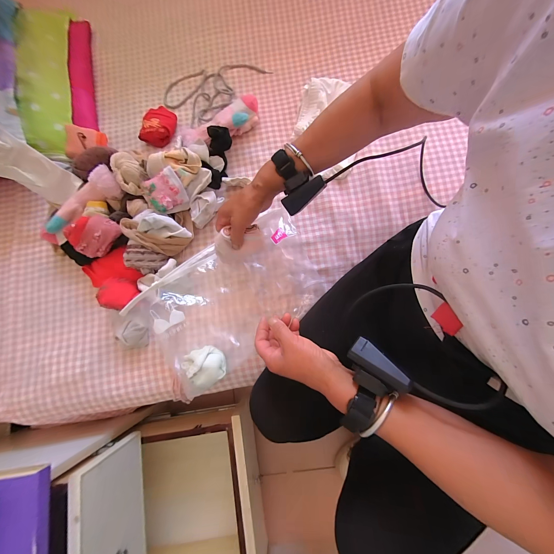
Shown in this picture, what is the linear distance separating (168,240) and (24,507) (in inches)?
17.86

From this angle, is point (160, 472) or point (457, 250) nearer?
point (457, 250)

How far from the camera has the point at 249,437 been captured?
64.1 cm

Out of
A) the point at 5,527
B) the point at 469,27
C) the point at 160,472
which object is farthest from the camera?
the point at 160,472

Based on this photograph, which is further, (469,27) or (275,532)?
(275,532)

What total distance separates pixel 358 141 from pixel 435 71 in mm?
131

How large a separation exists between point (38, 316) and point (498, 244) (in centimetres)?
74.7

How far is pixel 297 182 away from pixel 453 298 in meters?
0.248

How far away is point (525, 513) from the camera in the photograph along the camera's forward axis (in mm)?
180

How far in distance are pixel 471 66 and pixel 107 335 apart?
25.66 inches

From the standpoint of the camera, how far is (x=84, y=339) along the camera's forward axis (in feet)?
1.582

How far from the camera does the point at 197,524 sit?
0.619 metres

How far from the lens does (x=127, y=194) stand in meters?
0.473

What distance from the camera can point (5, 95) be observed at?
19.39 inches

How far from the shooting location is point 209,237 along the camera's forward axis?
20.62 inches

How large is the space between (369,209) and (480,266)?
1.191 ft

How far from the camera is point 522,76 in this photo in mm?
142

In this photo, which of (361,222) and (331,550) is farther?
(331,550)

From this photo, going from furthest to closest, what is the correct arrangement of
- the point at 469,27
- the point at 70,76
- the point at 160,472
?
the point at 160,472 → the point at 70,76 → the point at 469,27

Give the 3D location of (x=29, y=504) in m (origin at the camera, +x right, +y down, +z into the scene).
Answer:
(-0.364, 0.335, 0.343)

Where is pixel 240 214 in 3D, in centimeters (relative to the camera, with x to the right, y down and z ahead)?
(-5.9, -10.2, 37.9)

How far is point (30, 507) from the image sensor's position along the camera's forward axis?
1.125 ft

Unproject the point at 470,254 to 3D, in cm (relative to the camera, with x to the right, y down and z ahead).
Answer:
(16.1, -1.8, 19.4)
